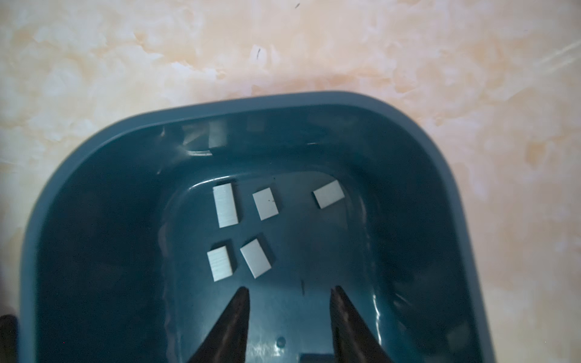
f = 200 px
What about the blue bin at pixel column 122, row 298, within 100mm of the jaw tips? yes
